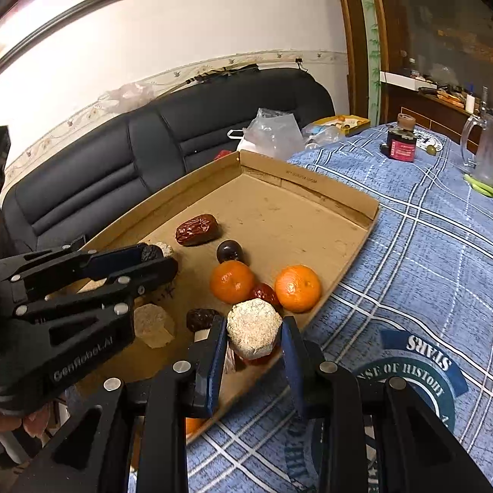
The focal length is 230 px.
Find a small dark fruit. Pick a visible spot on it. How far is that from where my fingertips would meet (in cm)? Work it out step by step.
Where the fingertips would meet: at (253, 325), depth ≈ 12.9 cm
Small dark fruit: at (228, 250), depth ≈ 19.4 cm
Ahead = object depth - fingertip depth = 19.4 - 12.9 = 6.5 cm
Right of the fingertips ≈ -2.0 cm
Down from the fingertips ≈ -4.5 cm
Total distance = sqrt(ahead^2 + right^2 + down^2) = sqrt(6.5^2 + (-2.0)^2 + (-4.5)^2) = 8.2 cm
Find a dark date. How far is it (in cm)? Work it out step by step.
Location: (201, 228)
Opposite edges: (191, 218), (201, 244)
Apparent size = sqrt((201 - 191)^2 + (244 - 218)^2) = 28 px
Real size ≈ 2.7 cm
Depth = focal length * real size / apparent size = 230 * 2.7 / 28 = 22.2 cm
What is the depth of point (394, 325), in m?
0.159
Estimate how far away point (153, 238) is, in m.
0.247
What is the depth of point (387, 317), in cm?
16.5
